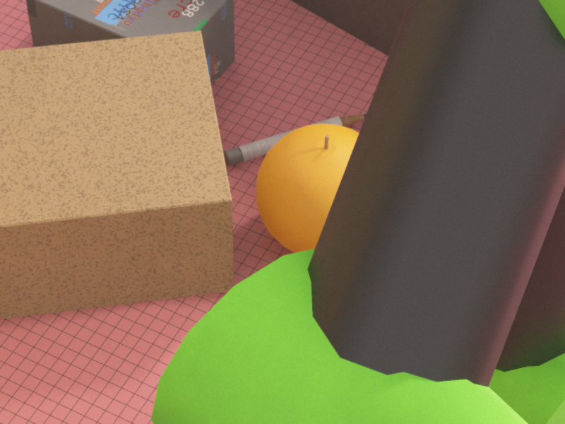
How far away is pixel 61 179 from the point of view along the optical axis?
77.1cm

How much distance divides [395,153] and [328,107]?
52.5 cm

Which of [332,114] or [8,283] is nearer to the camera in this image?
[8,283]

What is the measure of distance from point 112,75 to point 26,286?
0.137m

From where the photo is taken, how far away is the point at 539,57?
401 millimetres

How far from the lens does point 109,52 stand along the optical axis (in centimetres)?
83.9

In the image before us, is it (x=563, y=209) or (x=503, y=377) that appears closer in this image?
(x=563, y=209)

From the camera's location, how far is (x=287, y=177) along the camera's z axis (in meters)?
0.797

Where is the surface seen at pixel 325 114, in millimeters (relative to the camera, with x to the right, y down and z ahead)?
(29, -66, 925)

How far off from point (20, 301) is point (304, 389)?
434 millimetres

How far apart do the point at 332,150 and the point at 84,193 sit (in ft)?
0.478

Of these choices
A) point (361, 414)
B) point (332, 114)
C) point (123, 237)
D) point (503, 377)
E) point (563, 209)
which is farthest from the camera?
point (332, 114)

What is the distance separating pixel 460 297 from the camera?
40.0 centimetres

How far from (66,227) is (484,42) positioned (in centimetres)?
40.3

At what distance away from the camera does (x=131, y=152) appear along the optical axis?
2.577ft

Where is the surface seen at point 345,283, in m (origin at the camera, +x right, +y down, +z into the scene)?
(0.019, 0.021, 0.406)

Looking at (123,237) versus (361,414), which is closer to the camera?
(361,414)

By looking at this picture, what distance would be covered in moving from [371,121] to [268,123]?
50.0cm

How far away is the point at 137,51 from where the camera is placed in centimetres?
84.0

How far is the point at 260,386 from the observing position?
40.2cm

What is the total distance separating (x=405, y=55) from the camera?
416 millimetres

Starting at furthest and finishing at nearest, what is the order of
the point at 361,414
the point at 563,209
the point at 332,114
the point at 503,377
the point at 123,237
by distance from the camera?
the point at 332,114 → the point at 123,237 → the point at 503,377 → the point at 563,209 → the point at 361,414

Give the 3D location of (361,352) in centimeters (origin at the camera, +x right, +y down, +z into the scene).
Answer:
(2.3, 4.1, 40.0)
